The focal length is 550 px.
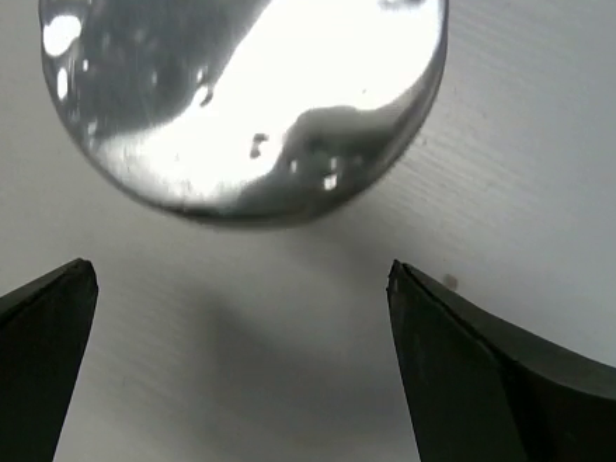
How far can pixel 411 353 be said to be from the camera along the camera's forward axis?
0.133 metres

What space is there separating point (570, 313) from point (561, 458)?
162mm

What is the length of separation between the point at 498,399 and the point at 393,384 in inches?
5.53

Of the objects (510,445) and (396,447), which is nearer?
(510,445)

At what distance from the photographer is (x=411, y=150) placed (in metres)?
0.218

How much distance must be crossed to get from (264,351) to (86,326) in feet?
0.315

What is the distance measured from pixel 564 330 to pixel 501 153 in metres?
0.071

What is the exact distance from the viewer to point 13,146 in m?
0.231

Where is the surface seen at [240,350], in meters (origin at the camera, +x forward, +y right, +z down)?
(0.227, -0.028, 0.049)

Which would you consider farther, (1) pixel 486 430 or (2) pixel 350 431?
(2) pixel 350 431

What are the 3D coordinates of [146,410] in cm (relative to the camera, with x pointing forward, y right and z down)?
(23.1, -6.9, 7.7)

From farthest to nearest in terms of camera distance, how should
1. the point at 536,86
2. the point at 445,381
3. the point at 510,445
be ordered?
1. the point at 536,86
2. the point at 445,381
3. the point at 510,445

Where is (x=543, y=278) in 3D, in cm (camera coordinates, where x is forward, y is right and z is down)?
(21.6, 8.9, 1.8)

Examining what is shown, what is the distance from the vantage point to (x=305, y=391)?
8.86 inches

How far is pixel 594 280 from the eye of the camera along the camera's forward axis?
0.215 m

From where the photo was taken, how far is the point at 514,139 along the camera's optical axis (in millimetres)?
215

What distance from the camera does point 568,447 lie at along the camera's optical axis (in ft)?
0.222

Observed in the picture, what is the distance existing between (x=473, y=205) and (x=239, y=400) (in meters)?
0.122

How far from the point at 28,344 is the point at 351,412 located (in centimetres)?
14.7

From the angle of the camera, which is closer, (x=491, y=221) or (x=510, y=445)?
(x=510, y=445)

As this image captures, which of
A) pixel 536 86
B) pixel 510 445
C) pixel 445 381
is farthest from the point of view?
pixel 536 86

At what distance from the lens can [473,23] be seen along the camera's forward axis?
0.701 ft

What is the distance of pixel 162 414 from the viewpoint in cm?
23.1
